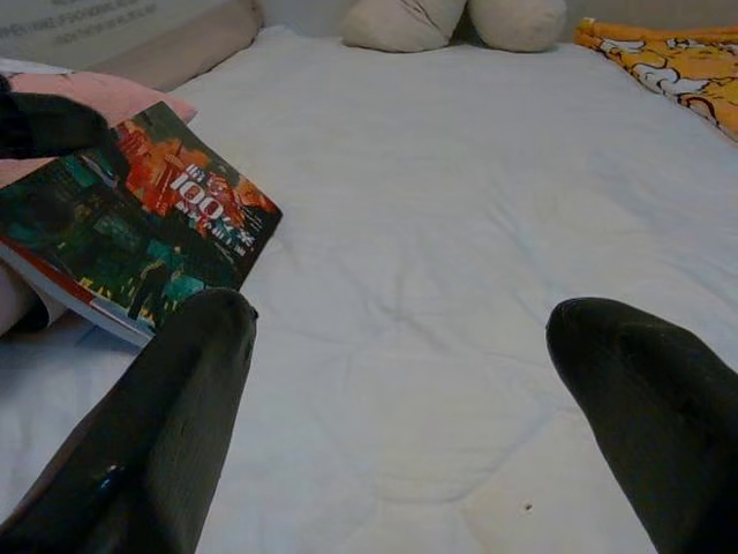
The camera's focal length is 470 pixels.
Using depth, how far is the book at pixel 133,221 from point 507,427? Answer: 10.6 inches
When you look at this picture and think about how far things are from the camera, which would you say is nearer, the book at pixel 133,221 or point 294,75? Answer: the book at pixel 133,221
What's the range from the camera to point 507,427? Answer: 10.4 inches
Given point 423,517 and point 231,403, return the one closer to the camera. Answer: point 231,403
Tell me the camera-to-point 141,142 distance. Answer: 14.2 inches
